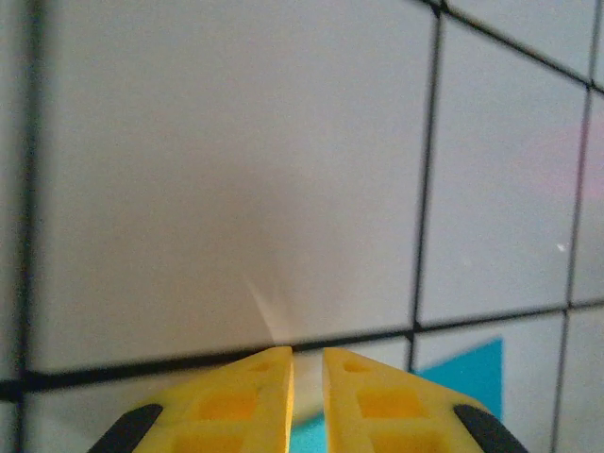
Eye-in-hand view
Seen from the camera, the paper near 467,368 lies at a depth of 133 millimetres.
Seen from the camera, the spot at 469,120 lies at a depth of 124 millimetres.
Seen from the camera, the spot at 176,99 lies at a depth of 77 millimetres.
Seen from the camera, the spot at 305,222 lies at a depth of 94 millimetres.
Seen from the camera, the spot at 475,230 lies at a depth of 130 millimetres.
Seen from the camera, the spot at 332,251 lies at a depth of 99 millimetres.
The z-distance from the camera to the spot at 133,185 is 74 millimetres.
